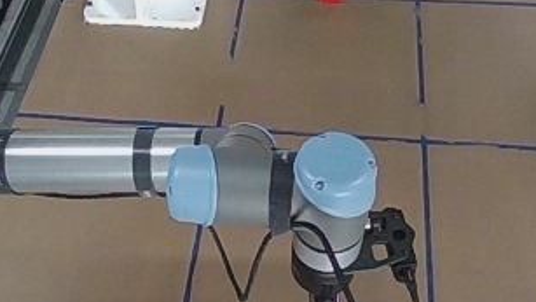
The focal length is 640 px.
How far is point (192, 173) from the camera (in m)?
0.591
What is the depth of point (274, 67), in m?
1.348
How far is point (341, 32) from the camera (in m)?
1.404
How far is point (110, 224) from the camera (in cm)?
113.5
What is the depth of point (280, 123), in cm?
126.2
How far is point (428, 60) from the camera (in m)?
1.357
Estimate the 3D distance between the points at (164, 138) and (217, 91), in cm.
59.7
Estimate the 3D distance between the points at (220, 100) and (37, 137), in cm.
59.3
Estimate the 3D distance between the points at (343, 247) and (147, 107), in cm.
75.7
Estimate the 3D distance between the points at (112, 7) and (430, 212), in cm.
82.4
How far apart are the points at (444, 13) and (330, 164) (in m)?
0.974
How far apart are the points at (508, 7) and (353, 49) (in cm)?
37.9
